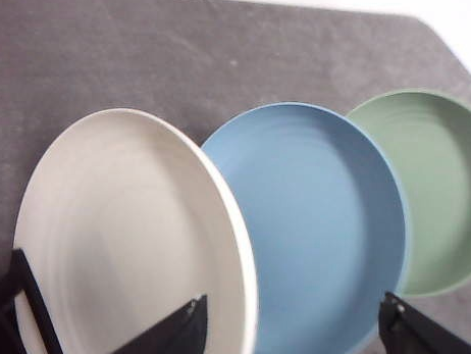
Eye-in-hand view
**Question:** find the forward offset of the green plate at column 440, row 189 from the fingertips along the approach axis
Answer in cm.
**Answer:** Only counting the approach direction, the green plate at column 440, row 189 is forward of the fingertip plane by 31.8cm.

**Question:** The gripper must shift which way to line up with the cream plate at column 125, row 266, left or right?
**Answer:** The cream plate at column 125, row 266 is positioned to the gripper's left.

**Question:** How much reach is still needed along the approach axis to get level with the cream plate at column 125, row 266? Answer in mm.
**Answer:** Along the gripper's pointing direction, the cream plate at column 125, row 266 lies ahead of the fingertips by 152mm.

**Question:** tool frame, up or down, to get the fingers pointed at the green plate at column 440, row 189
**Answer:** To aim directly at the green plate at column 440, row 189, the end effector must shift, in its own frame, down.

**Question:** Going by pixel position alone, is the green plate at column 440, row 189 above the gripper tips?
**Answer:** Yes.

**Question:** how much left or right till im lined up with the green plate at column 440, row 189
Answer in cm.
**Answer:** Taken left-right from the claw, the green plate at column 440, row 189 is located 14.2cm to the right.

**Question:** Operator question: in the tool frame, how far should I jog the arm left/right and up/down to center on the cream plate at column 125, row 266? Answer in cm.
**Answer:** To line the gripper up with the cream plate at column 125, row 266 in its own frame, it should move 10.8cm to the left and 6.3cm down.

